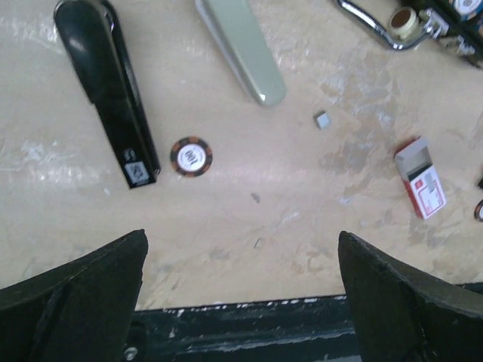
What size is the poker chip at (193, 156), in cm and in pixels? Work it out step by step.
Physical span ≈ 3.9 cm
Endpoints: (170, 156), (212, 156)
Span in pixels = 212 - 170 = 42 px
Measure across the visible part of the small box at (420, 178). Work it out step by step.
Physical span ≈ 4.3 cm
Endpoints: (404, 184), (436, 173)
Span in pixels = √((436 - 404)² + (184 - 173)²) = 34 px
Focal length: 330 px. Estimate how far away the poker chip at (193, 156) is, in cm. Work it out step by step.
Depth = focal length × physical span / span in pixels = 330 × 3.9 / 42 = 30.6 cm
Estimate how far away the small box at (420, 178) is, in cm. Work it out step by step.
Depth = focal length × physical span / span in pixels = 330 × 4.3 / 34 = 41.7 cm
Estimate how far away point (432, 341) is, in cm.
7.0
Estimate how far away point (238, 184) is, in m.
0.338
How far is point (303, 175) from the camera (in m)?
0.356
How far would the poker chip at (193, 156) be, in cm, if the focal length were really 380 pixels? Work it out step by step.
Depth = focal length × physical span / span in pixels = 380 × 3.9 / 42 = 35.3 cm
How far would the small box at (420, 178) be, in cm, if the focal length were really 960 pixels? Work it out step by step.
Depth = focal length × physical span / span in pixels = 960 × 4.3 / 34 = 121.4 cm
